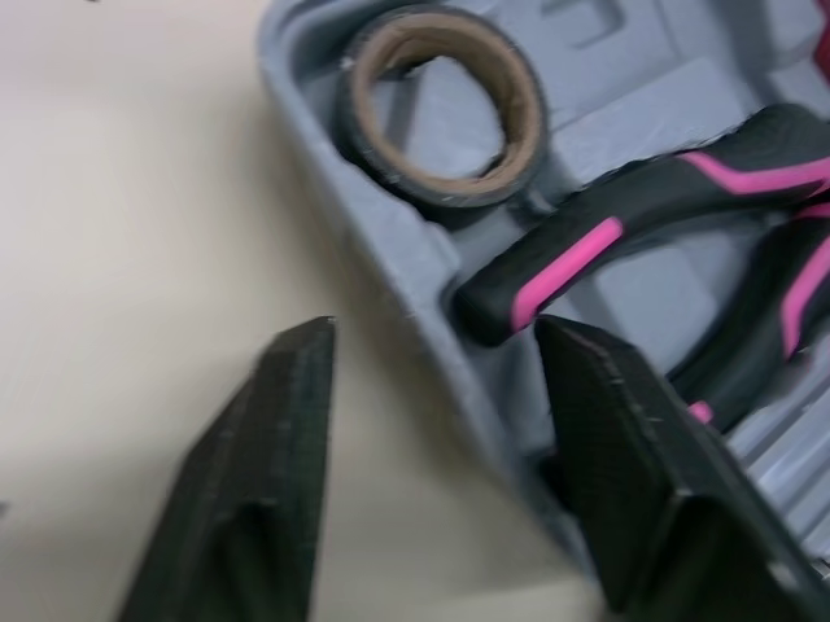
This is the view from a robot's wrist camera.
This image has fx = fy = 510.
Q1. From the camera's view, which way should the tape roll not be slid if it is meant to get closer to the pink bit strip sideways: left or right?
A1. left

Q2. Would a person facing the camera see the pink bit strip to the right of the tape roll?
A2. no

Q3. A graduated filter darkens the photo progressively toward its top edge. Which of the pink bit strip or the tape roll gets darkened more?
A3. the tape roll

Q4. Sharing only one half of the picture, right or left, which half would mostly show the tool case seen at (646, 78)?
A4. right

Q5. If I pad the canvas so the tool case seen at (646, 78) ends up centred, which side needs no padding, left or right?
A5. left

